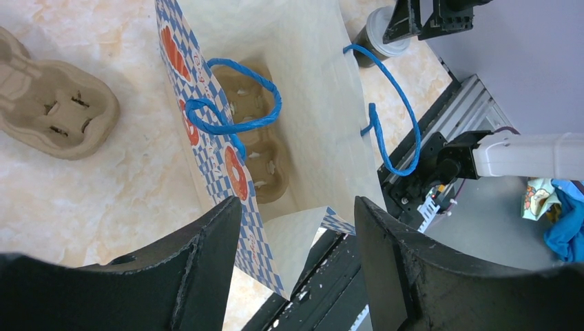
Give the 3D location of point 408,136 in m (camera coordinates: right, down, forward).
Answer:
(0.240, -0.063, 0.637)

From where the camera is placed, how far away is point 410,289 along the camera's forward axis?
0.077 metres

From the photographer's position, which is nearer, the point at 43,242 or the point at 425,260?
the point at 425,260

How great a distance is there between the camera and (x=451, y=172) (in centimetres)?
51.1

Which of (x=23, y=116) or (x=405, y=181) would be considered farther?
(x=405, y=181)

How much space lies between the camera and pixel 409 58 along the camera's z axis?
0.665m

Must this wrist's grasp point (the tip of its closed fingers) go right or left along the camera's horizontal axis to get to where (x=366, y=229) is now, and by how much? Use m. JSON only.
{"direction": "right", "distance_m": 0.029}

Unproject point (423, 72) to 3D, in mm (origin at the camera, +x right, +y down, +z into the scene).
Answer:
(288, -212, 675)

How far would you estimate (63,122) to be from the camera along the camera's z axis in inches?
14.98

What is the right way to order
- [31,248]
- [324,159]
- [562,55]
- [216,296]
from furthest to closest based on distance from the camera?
[562,55]
[31,248]
[324,159]
[216,296]

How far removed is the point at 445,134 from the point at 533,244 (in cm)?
36.7

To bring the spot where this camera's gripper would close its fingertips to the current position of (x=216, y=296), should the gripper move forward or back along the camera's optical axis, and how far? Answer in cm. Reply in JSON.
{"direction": "back", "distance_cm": 4.4}

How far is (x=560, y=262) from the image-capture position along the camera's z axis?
75.8cm

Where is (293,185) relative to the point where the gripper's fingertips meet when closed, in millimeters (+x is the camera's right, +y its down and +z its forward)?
(-5, 11, 316)

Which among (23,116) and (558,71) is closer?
(23,116)

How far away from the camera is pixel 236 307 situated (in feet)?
1.502

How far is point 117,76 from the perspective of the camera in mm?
438

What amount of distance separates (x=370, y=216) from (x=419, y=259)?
0.143 feet

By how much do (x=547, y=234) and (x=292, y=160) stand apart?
717mm

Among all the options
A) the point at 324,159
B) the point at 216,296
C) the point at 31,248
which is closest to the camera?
the point at 216,296

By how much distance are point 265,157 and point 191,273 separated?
0.385 meters

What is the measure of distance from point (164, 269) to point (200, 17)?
309 mm

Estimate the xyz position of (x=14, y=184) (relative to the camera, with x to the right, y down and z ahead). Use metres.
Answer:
(-0.362, 0.024, 0.377)

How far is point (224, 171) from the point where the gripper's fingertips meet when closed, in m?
0.122

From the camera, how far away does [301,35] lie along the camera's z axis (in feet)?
1.080

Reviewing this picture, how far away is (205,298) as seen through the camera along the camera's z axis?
9.4 centimetres

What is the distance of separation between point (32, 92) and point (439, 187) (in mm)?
698
